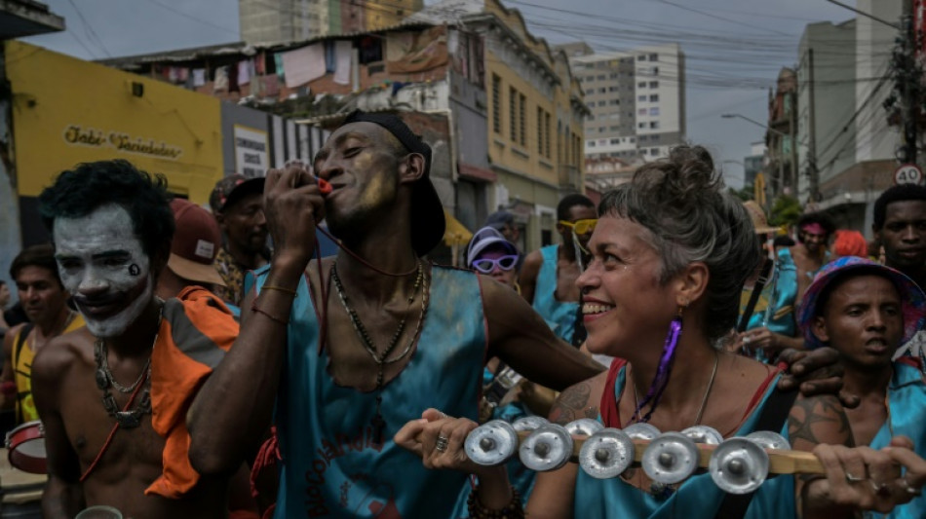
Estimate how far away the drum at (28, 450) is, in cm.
309.0
